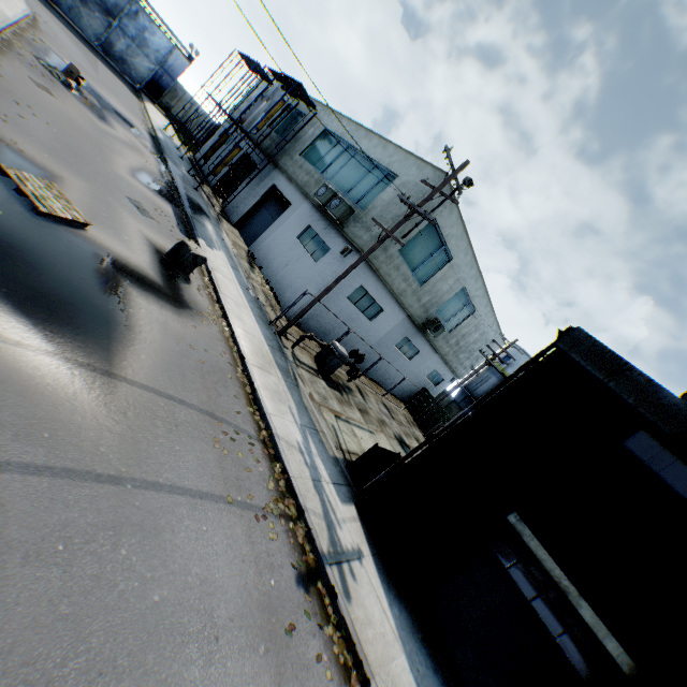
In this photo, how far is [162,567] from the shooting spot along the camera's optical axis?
171 inches

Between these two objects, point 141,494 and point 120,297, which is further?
point 120,297

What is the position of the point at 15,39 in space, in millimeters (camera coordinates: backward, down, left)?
(-14406, -12763, 13753)

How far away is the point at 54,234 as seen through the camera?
288 inches

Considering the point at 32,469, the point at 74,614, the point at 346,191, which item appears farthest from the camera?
the point at 346,191

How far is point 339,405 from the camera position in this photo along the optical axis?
1443cm

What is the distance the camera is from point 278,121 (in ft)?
87.0

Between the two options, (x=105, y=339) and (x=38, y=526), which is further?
(x=105, y=339)

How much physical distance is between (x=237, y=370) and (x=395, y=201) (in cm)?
1132

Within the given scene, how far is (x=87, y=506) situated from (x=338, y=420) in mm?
9366

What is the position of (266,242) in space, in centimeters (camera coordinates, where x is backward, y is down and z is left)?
(-2062, -609, 461)

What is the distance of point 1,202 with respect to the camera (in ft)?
21.9

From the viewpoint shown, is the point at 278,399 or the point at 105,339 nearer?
the point at 105,339

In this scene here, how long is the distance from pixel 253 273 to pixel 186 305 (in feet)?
29.9

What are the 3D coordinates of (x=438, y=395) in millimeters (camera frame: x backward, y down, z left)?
(-34625, 5248, -9576)

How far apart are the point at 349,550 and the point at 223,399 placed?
4.40m

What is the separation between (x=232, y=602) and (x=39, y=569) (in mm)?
2420

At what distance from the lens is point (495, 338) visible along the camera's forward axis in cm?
2873

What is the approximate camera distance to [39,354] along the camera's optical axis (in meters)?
5.03

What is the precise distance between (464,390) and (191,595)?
38.1m

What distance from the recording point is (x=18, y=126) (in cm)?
939

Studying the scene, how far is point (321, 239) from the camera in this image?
1834cm

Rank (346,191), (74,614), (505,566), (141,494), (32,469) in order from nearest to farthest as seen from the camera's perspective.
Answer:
(74,614), (32,469), (141,494), (505,566), (346,191)
